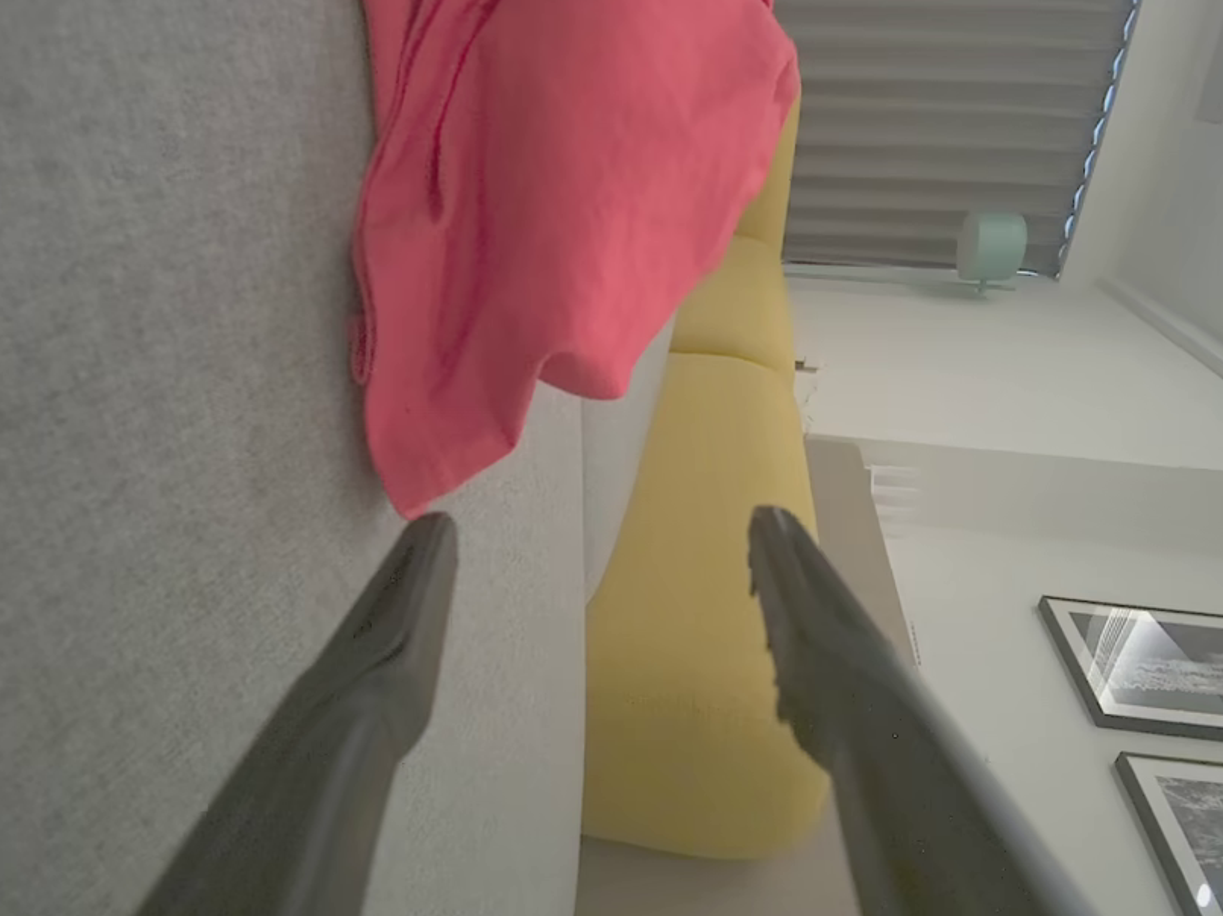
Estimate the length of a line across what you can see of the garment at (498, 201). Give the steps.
True span ≈ 11.1 cm
Edges: (360, 204), (753, 198)
Span in pixels = sqrt((753 - 360)^2 + (204 - 198)^2) = 393 px
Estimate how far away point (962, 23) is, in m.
3.147
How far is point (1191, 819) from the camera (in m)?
1.323
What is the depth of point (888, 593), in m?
1.521
